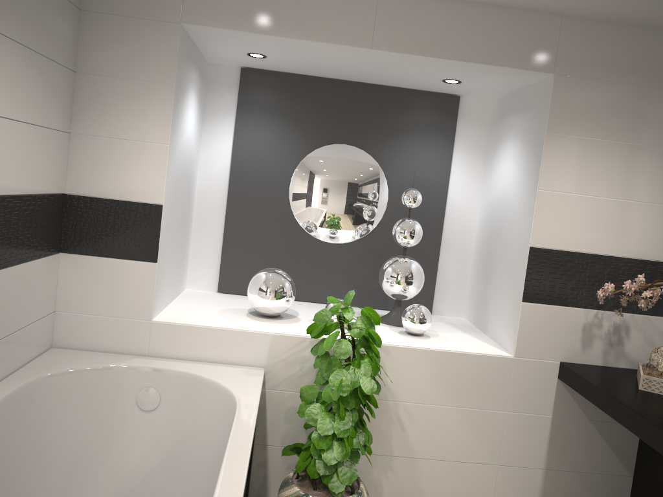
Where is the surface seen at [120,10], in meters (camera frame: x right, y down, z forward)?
(-0.97, -1.00, 2.62)

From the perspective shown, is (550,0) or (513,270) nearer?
(550,0)

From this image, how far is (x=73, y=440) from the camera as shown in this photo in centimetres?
247

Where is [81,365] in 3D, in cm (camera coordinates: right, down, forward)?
(-110, 60, 252)

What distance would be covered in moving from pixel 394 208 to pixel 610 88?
1370 mm

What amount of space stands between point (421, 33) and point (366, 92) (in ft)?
2.79

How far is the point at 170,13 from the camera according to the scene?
2.64 metres

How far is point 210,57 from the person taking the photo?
3.32 meters

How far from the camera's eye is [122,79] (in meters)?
2.64

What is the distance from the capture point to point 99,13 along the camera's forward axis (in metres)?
2.62

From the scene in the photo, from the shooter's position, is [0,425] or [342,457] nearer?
[0,425]

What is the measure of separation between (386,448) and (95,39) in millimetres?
2390

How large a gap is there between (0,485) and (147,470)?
25.3 inches

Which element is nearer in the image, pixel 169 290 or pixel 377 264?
pixel 169 290

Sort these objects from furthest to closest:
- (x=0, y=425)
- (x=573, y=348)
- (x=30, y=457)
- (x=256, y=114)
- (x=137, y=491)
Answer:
1. (x=256, y=114)
2. (x=573, y=348)
3. (x=137, y=491)
4. (x=30, y=457)
5. (x=0, y=425)

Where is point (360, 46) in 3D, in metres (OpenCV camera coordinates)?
(0.14, -0.86, 2.70)

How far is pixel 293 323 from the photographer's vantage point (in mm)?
3004

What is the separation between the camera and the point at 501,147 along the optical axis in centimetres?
338

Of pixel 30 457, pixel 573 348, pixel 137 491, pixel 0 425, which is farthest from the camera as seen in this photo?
pixel 573 348

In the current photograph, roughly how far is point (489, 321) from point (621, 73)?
4.77 ft

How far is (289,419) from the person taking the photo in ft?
9.23

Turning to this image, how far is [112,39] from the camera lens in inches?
104

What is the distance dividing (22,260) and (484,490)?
2420mm
